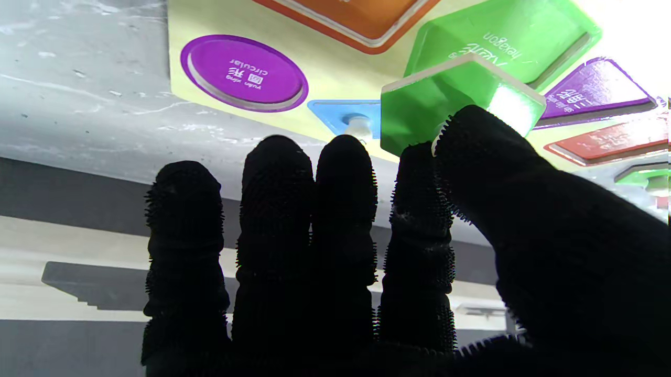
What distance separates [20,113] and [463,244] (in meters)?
0.674

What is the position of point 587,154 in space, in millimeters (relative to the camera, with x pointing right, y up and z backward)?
(147, 22, -162)

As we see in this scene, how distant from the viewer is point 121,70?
12.6 cm

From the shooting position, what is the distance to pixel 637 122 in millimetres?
127

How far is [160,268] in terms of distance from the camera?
97 mm

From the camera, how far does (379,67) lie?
0.350 ft

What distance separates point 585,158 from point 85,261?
0.454 meters

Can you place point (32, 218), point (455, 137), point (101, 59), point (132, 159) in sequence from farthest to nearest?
1. point (32, 218)
2. point (132, 159)
3. point (101, 59)
4. point (455, 137)

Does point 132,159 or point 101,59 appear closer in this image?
point 101,59

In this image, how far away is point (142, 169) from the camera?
285 millimetres

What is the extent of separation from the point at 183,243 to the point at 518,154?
0.099m

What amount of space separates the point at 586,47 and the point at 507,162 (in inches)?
2.52

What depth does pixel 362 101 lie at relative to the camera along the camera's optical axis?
130mm

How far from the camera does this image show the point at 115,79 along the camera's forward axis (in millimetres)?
132

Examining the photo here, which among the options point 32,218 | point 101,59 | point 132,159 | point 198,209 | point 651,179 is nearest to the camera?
point 198,209

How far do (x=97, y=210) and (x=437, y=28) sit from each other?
1.253 ft

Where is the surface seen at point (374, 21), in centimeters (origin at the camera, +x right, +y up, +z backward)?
(1.3, 5.2, -8.7)

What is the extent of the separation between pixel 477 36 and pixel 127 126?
0.204m

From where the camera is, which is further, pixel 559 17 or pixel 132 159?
pixel 132 159

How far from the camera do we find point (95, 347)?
31.3cm

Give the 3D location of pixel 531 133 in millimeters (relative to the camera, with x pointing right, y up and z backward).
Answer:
(102, 30, -145)

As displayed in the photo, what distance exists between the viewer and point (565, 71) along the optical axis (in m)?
0.101

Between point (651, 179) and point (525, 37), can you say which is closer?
point (525, 37)
